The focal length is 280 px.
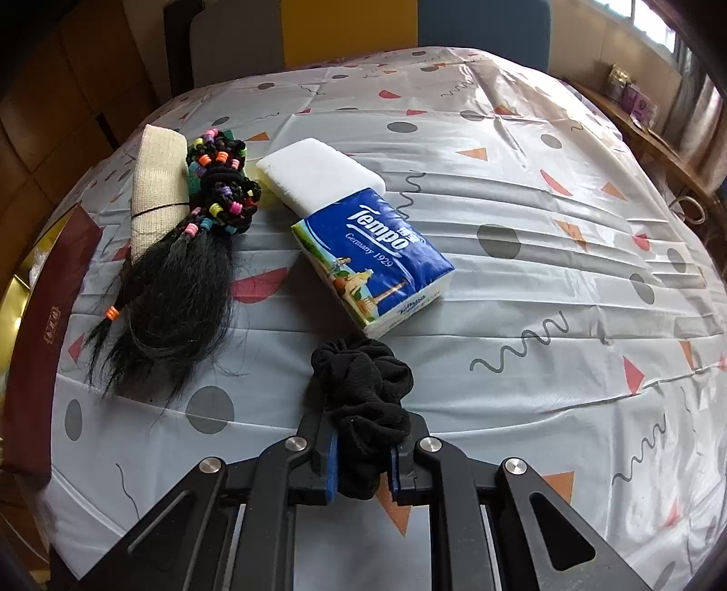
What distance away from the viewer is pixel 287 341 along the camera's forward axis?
138 millimetres

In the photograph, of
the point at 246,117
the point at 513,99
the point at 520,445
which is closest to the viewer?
the point at 520,445

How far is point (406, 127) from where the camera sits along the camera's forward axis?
23.4cm

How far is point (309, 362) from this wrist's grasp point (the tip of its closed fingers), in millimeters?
30

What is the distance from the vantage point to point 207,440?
11.4cm

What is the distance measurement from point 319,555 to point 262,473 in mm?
69

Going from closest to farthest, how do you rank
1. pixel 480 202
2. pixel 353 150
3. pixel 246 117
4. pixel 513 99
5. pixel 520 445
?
pixel 520 445
pixel 480 202
pixel 353 150
pixel 513 99
pixel 246 117

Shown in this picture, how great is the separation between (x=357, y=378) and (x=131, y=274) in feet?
0.44

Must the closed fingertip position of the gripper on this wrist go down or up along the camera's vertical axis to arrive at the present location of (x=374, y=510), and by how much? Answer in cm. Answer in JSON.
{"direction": "down", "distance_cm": 4.6}

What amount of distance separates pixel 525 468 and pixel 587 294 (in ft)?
0.45

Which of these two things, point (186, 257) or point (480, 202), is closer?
point (186, 257)

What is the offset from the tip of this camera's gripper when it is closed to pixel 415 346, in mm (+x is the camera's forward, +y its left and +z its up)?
(5, -25, 23)

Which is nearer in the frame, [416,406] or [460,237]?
[416,406]

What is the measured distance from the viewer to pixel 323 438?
0.08 meters

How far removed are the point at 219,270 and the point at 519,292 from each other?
0.17 meters

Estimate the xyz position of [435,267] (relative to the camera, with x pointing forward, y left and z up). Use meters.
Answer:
(0.124, -0.034, 0.023)

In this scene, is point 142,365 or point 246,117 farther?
point 246,117

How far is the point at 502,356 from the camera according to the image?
12.8 centimetres

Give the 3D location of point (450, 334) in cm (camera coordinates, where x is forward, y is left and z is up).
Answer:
(13.5, -4.5, -0.9)

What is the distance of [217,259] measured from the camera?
13.9 cm

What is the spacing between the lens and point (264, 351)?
0.14 m

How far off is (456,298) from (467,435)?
0.07 m

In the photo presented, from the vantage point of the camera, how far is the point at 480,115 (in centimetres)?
24.5

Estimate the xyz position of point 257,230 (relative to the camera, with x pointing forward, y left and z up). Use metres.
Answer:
(0.175, 0.071, 0.059)

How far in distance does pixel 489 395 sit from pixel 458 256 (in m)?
0.08

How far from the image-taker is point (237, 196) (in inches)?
5.58

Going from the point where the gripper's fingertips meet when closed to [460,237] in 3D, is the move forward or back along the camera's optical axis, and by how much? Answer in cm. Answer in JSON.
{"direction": "forward", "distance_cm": 3.3}
